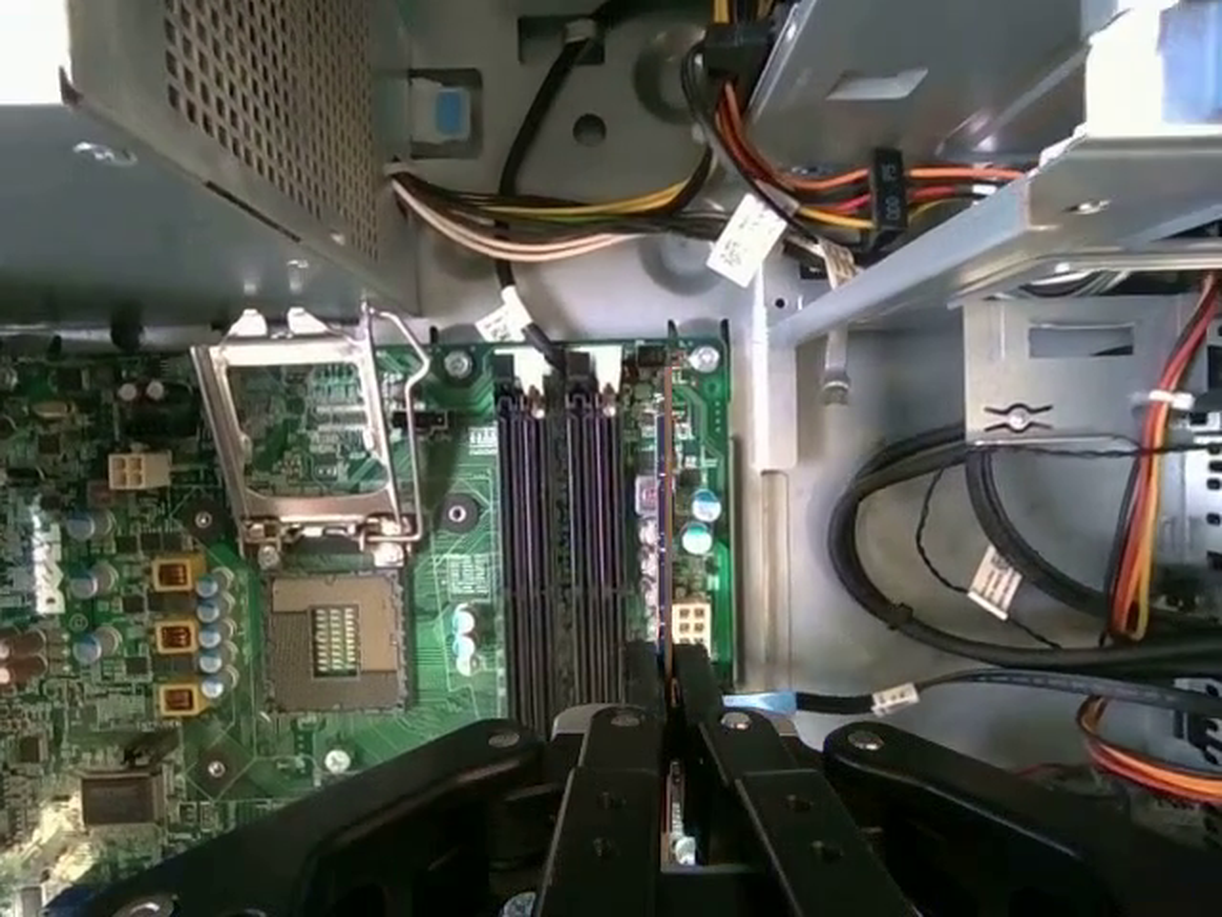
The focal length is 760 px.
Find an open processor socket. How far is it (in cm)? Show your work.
Position in the image: (335, 633)
Opposite edges: (332, 575), (337, 709)
Size in pixels = sqrt((337 - 332)^2 + (709 - 575)^2) = 134 px
Real size: about 4.0 cm
Distance from the camera = focal length * real size / size in pixels = 760 * 4.0 / 134 = 22.7 cm
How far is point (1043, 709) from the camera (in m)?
0.238
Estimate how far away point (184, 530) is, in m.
0.220
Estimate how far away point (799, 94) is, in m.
0.165
